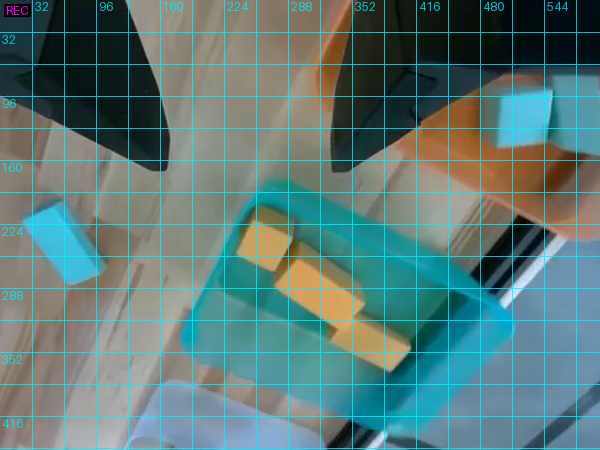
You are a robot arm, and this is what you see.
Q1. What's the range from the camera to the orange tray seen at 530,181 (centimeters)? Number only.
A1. 28.0

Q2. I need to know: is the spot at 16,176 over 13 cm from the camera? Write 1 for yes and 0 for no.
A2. 1

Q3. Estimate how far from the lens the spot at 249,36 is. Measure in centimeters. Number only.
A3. 24.2

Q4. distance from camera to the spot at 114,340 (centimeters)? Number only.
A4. 34.1

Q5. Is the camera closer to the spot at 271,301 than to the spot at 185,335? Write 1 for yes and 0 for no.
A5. 0

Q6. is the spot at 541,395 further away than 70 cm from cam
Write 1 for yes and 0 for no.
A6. 1

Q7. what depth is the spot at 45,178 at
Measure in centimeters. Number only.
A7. 27.8

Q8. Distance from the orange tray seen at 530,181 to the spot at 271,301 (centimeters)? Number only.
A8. 20.5

